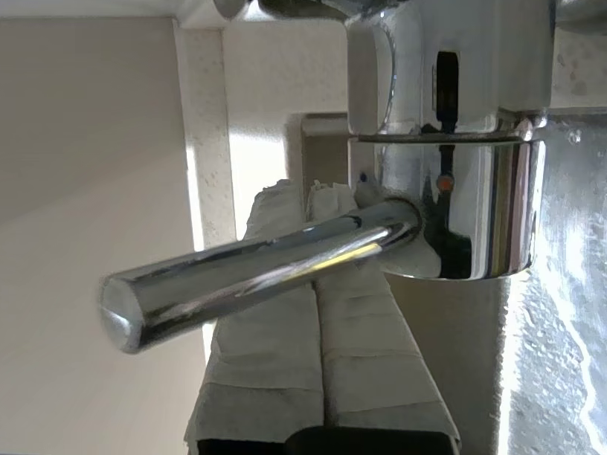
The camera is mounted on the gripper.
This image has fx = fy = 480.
Distance of pixel [88, 328] from the lens? Tell me briefly. The z-distance from the camera to pixel [88, 328] is 580 mm.
For this image, determine the depth of pixel [122, 147]. Tell me briefly. Along the camera's viewing axis, pixel [122, 147] is 535 mm out.
Could you estimate how far pixel [68, 193] is from the camera? Tell me briefly. The picture puts pixel [68, 193] at a depth of 530 mm.
Is pixel [126, 383] nearer than 300 mm to the camera or not? Yes or no? No
